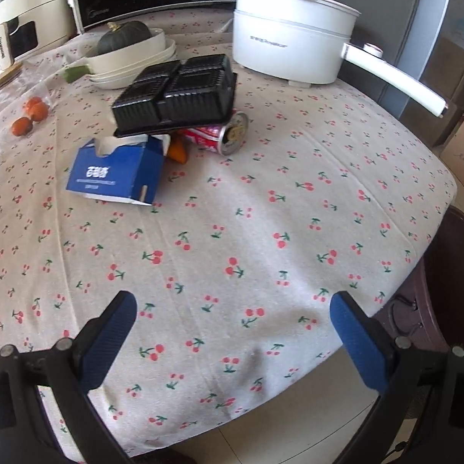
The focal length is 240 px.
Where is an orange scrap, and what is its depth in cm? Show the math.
Position in the image: (178, 150)
Endpoints: (175, 162), (182, 137)
Size in pixels = √((182 − 175)² + (162 − 137)²) = 26 px
Actual size ≈ 2.6 cm
Distance from the camera = focal length × actual size ÷ size in pixels = 240 × 2.6 ÷ 26 = 24.0 cm
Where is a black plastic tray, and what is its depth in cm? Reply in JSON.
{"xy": [178, 97], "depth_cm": 16.3}
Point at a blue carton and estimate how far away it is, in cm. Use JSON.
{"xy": [115, 175], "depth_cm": 18.1}
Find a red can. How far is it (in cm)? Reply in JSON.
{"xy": [220, 133], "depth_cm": 19.6}
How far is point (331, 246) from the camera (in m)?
0.183
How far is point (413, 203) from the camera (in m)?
0.220
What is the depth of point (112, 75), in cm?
28.2
